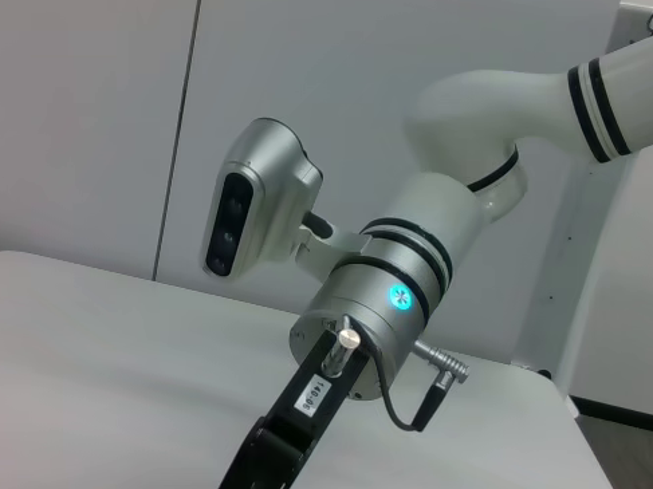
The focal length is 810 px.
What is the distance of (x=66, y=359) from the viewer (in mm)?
605

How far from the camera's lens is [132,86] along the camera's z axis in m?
0.796

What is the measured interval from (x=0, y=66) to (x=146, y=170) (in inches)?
6.77

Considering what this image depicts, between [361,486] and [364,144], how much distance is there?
0.382 metres

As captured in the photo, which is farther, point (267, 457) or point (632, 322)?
point (632, 322)

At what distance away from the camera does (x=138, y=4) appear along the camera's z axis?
2.548ft

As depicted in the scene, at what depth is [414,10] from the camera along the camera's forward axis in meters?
0.773

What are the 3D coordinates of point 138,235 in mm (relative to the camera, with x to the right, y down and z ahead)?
(-193, -10, 833)

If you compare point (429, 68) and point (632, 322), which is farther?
point (632, 322)

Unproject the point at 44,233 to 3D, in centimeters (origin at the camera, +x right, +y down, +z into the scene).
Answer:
(-29.2, -1.1, 83.6)

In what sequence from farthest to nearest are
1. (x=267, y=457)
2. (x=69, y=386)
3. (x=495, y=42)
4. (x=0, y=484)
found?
(x=495, y=42) → (x=69, y=386) → (x=0, y=484) → (x=267, y=457)

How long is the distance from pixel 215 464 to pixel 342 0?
1.507 ft

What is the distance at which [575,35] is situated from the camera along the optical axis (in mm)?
776

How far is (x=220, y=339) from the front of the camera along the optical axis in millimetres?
715

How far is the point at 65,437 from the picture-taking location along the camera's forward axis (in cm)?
49.6

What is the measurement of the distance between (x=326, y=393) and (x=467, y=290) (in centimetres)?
49.2

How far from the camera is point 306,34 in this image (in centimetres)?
78.0

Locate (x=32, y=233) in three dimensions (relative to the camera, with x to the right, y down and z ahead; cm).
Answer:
(-30.5, -1.1, 83.7)

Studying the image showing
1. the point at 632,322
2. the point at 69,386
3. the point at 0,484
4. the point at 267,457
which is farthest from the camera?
the point at 632,322

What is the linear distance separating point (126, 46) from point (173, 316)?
0.874 ft

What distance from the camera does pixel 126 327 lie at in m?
0.695

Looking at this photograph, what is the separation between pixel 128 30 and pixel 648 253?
262.4cm
